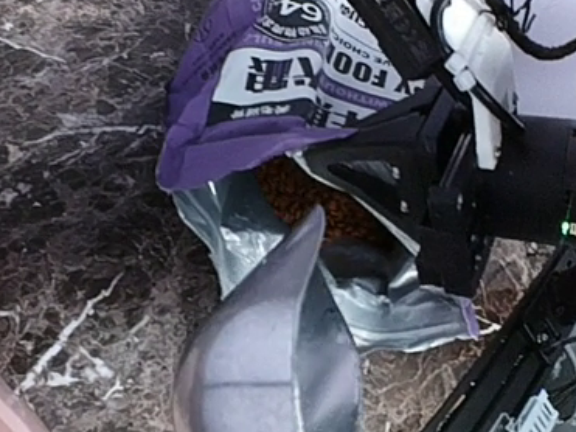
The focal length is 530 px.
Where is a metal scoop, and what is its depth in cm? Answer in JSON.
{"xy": [266, 398], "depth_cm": 9.7}
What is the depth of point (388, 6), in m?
0.182
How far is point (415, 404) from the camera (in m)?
0.434
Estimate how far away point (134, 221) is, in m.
0.376
